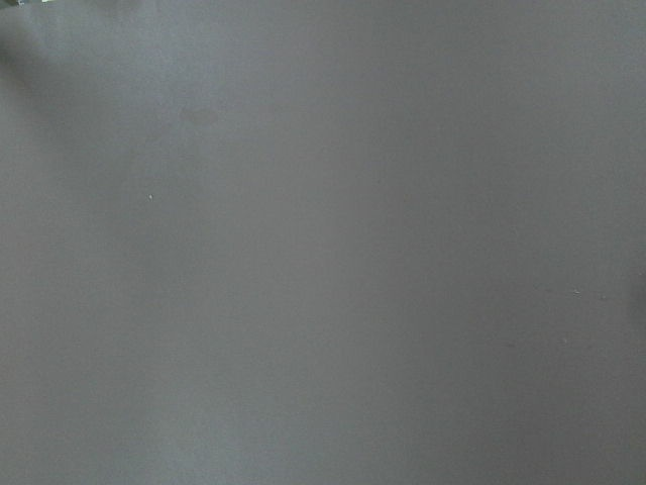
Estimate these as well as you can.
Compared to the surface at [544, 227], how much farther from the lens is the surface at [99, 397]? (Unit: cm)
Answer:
9.4 cm
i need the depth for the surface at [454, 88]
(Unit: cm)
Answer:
40.0 cm
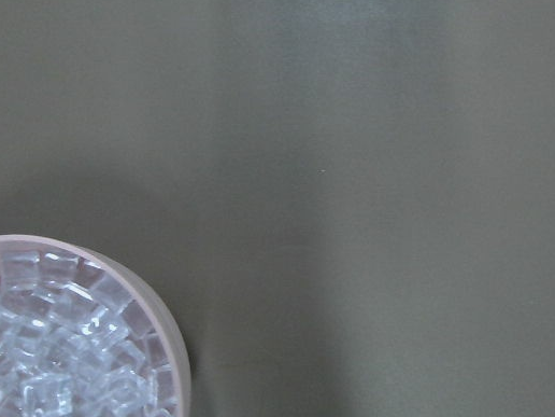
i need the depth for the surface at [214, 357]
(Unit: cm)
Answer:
38.1 cm
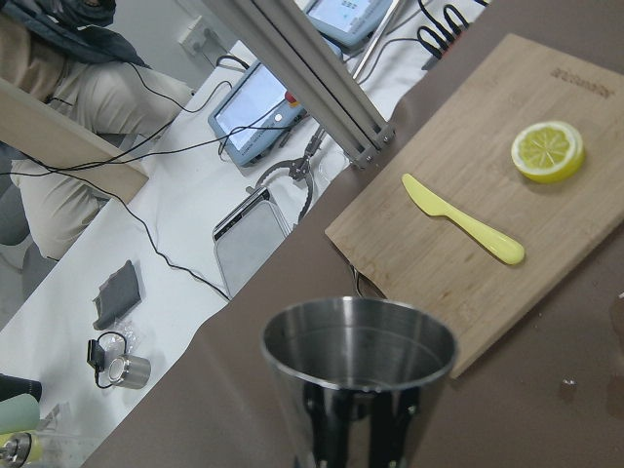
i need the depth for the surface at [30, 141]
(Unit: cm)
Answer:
95.7 cm
